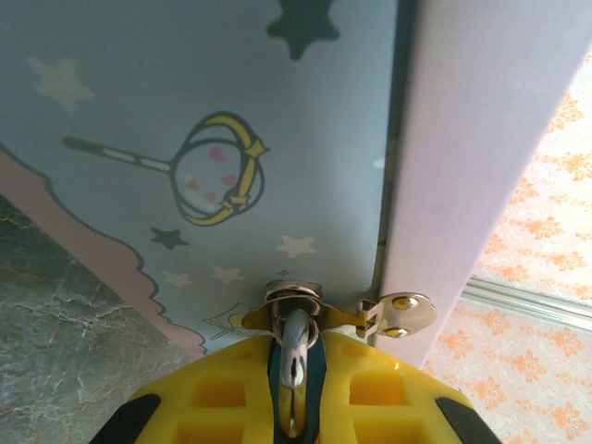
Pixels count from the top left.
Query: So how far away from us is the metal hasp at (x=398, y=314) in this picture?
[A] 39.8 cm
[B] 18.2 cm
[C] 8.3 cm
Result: [C] 8.3 cm
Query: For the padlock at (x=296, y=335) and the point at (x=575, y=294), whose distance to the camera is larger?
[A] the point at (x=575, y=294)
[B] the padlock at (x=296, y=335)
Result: [A] the point at (x=575, y=294)
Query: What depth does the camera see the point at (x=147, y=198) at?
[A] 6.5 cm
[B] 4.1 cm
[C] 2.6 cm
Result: [A] 6.5 cm
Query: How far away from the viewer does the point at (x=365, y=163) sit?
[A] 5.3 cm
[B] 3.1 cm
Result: [A] 5.3 cm
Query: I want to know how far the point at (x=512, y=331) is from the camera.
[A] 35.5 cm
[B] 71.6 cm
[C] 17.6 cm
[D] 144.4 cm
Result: [B] 71.6 cm
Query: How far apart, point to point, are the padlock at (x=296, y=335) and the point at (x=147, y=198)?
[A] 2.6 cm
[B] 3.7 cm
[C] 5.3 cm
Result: [B] 3.7 cm
